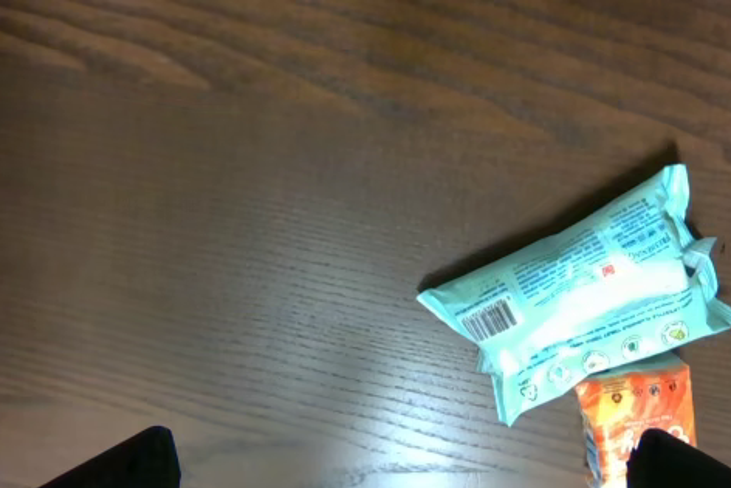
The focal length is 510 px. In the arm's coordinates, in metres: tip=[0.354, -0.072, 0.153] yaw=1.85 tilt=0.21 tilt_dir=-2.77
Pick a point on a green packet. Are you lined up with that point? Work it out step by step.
Green packet: pixel (597, 299)
Where the gripper would land: (403, 265)
Gap right in the image: about 0.088 m
Gap up in the image: about -0.008 m
Image right, in the arm's axes = (cos(yaw), sin(yaw)) = (cos(1.85), sin(1.85)) = (-0.276, 0.961)
Image up, in the arm's axes = (-sin(yaw), cos(yaw)) = (-0.961, -0.276)
Move = gap right * image right + gap up * image up = 0.088 * (-0.276, 0.961) + (-0.008) * (-0.961, -0.276) = (-0.017, 0.087) m
New position = tip + move = (0.354, -0.072) + (-0.017, 0.087) = (0.337, 0.015) m
Length of the move = sqrt((-0.017)^2 + 0.087^2) = 0.089 m
Lined up (within 0.02 m)? 0.089 >= 0.02, so no
